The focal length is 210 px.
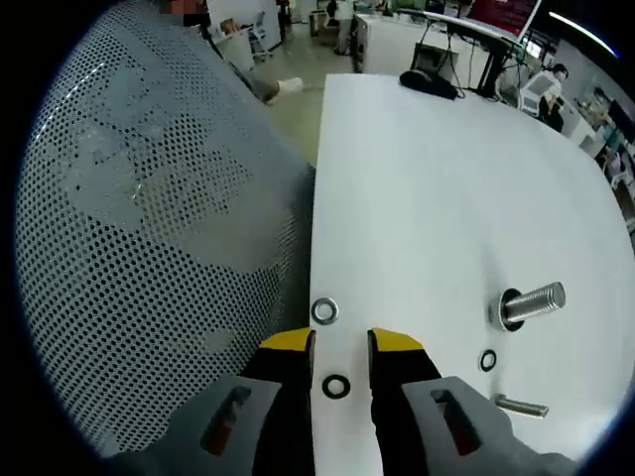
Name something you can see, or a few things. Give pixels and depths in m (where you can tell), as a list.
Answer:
- dark washer (336, 386): 0.118 m
- loose bolt (521, 405)
- silver washer (323, 310): 0.142 m
- desk (427, 178): 0.191 m

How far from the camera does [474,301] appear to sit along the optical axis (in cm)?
13.6

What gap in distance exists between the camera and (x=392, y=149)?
21.1 centimetres

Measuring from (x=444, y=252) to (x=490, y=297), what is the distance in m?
0.06

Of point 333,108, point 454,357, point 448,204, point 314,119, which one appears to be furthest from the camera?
point 314,119

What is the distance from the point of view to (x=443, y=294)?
0.464 feet

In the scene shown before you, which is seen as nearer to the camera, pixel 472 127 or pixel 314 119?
pixel 472 127

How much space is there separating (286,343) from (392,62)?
2148mm

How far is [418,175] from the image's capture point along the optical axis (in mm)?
193

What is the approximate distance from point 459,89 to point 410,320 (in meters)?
0.47

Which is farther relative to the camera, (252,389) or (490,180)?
(490,180)

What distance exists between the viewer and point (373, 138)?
0.22 metres

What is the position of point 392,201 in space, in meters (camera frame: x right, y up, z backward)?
(0.053, 0.033, -0.180)

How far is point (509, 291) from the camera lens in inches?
4.71

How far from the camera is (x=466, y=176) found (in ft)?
0.63

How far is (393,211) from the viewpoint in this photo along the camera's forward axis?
17.5 cm

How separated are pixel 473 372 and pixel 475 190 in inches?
6.95

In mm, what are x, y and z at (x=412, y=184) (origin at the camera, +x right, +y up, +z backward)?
(76, 52, -187)
